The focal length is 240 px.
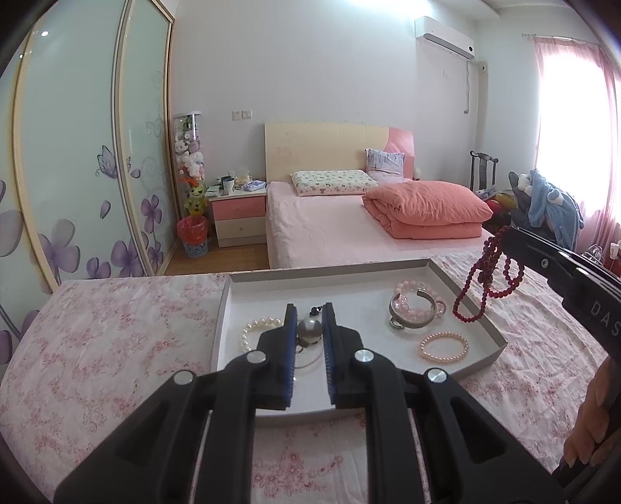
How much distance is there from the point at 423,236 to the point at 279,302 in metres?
1.08

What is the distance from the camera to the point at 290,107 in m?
1.84

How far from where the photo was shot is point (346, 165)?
2.10 metres

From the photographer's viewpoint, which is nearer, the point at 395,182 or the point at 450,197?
the point at 450,197

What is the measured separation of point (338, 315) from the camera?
0.999 ft

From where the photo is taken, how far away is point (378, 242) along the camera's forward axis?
3.822 ft

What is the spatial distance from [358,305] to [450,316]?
0.14 m

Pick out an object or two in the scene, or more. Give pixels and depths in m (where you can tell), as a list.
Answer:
- pink pearl bracelet (444,347)
- shallow white tray (427,268): 0.371 m
- grey pearl pendant (309,330)
- white pearl bracelet (254,326)
- bed (349,233): 1.237 m
- dark red bead necklace (485,287)

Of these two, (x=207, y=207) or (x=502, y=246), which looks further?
(x=207, y=207)

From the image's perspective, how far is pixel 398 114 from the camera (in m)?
2.02

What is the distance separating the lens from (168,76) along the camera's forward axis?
1.39m

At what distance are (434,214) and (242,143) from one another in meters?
1.67

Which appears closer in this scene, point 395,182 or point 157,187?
point 157,187

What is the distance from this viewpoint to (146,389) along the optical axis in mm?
183

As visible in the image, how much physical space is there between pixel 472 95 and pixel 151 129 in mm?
3497

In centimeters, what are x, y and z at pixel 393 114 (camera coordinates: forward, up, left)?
(201.1, 140.7, -84.7)

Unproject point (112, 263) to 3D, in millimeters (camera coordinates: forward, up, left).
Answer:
(968, -58, 1073)

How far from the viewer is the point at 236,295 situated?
32.3cm
